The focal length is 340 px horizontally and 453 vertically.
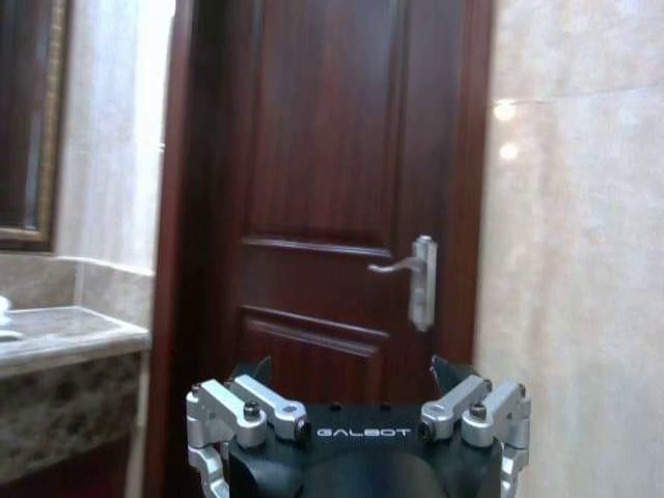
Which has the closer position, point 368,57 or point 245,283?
point 368,57

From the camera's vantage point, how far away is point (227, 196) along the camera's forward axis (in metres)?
0.943

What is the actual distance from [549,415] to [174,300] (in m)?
0.838

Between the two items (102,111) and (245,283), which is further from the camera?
(102,111)

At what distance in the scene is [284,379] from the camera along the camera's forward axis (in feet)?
2.732

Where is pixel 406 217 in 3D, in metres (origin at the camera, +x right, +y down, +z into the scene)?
(0.156, -0.062, 0.711)

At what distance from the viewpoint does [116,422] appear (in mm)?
868

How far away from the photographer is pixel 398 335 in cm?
70.6

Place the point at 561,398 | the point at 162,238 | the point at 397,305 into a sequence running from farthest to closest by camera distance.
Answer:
the point at 162,238 > the point at 397,305 > the point at 561,398

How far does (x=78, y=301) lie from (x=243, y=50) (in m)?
0.764

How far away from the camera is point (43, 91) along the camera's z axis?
0.989 metres

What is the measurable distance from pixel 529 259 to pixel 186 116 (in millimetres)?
840

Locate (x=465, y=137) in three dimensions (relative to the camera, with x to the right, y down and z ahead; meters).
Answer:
(0.223, -0.149, 0.559)

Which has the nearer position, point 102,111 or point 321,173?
point 321,173

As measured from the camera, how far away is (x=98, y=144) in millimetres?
1076

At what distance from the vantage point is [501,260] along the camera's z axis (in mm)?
540

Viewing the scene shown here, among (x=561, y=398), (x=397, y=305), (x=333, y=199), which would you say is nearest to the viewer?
(x=561, y=398)

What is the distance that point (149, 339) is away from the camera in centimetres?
89.3

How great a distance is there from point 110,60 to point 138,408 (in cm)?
81.6

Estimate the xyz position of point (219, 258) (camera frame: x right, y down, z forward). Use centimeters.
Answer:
(-31.6, 0.6, 94.4)

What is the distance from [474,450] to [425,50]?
0.712 meters

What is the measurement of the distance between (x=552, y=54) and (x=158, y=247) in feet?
3.011

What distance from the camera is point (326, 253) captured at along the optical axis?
2.613 ft
